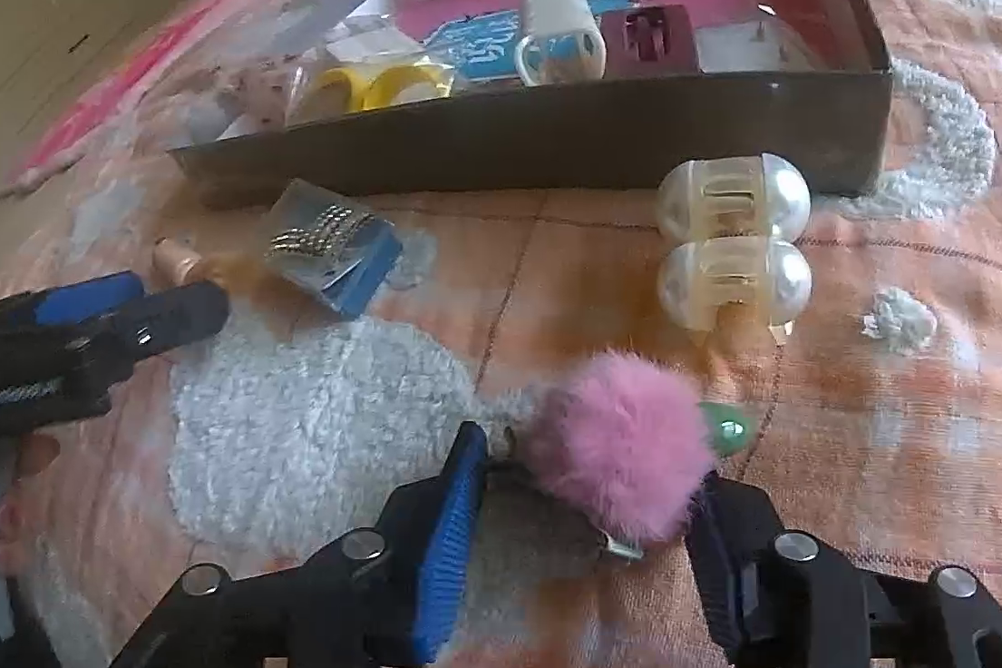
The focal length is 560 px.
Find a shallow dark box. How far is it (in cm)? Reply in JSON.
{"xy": [610, 133], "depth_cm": 15.2}
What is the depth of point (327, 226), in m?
0.161
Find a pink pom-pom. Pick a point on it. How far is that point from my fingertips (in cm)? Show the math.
Where the fingertips would meet: pixel (583, 454), depth ≈ 12.9 cm
Pink pom-pom: pixel (616, 445), depth ≈ 10.0 cm
Ahead = object depth - fingertip depth = 10.0 - 12.9 = -2.9 cm
Right of the fingertips ≈ 0.6 cm
Down from the fingertips ≈ -1.0 cm
Straight-line distance = √(ahead² + right² + down²) = √((-2.9)² + 0.6² + (-1.0)²) = 3.1 cm
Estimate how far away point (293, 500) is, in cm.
13.1
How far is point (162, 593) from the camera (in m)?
0.120
